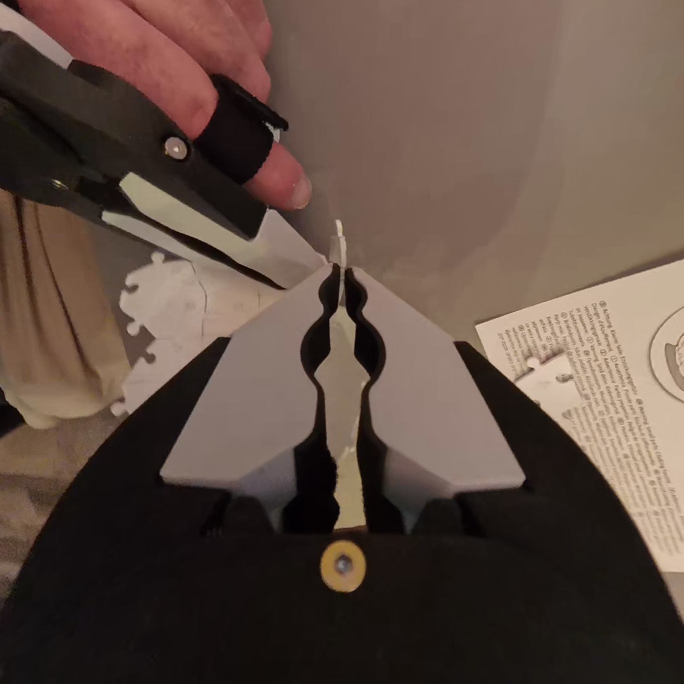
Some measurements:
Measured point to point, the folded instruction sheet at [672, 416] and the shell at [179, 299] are 0.260 m apart.
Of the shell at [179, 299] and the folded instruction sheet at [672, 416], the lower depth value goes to the folded instruction sheet.
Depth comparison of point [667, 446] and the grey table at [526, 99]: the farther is point [667, 446].
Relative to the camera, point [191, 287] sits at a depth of 0.224 m.
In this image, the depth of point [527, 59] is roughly 0.141 m.
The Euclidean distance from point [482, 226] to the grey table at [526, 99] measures 0.053 m.
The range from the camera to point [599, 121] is 0.142 m.
